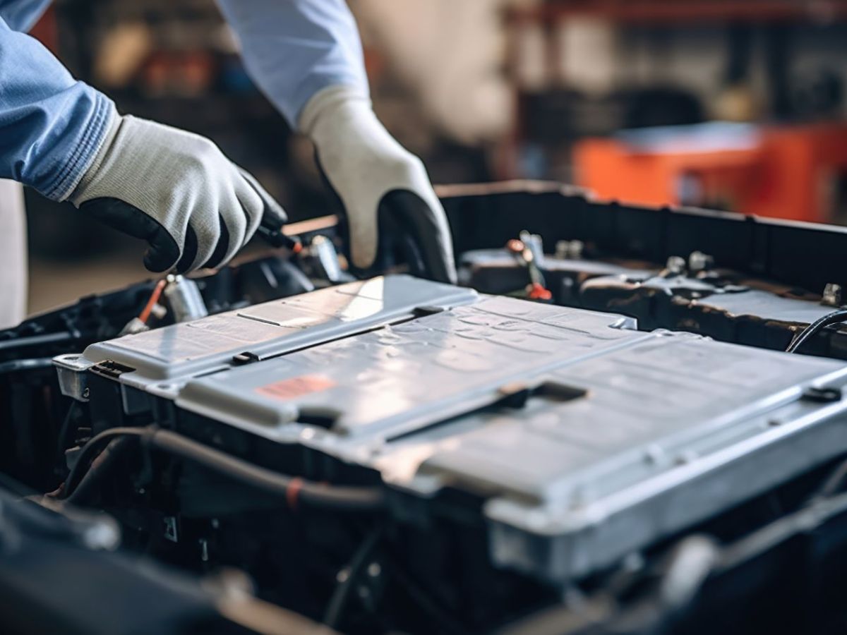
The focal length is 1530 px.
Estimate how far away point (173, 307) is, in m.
1.52
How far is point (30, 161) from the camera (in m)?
1.39
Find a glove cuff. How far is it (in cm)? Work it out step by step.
Position in the image: (97, 156)
Opposite edges: (73, 203), (118, 114)
Size in the image = √((118 − 73)² + (203 − 114)²) = 100 px
True size ≈ 9.3 cm
Distance = focal length × true size / size in the image = 1530 × 9.3 / 100 = 142.3 cm
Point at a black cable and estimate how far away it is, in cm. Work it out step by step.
Position in the image: (236, 473)
Opposite edges: (85, 444), (382, 500)
Size in the image = √((382 − 85)² + (500 − 444)²) = 302 px
True size ≈ 21.0 cm
Distance = focal length × true size / size in the image = 1530 × 21.0 / 302 = 106.4 cm
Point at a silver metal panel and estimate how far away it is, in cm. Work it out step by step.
Position in the image: (411, 368)
Opposite edges: (181, 406), (644, 334)
Size in the image = √((644 − 181)² + (406 − 334)²) = 469 px
True size ≈ 36.1 cm
Distance = focal length × true size / size in the image = 1530 × 36.1 / 469 = 117.8 cm
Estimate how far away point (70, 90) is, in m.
1.40
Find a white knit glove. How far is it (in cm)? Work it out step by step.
Position in the image: (172, 194)
Opposite edges: (94, 160), (253, 231)
Size in the image = √((253 − 94)² + (231 − 160)²) = 174 px
True size ≈ 16.4 cm
Distance = focal length × true size / size in the image = 1530 × 16.4 / 174 = 144.2 cm
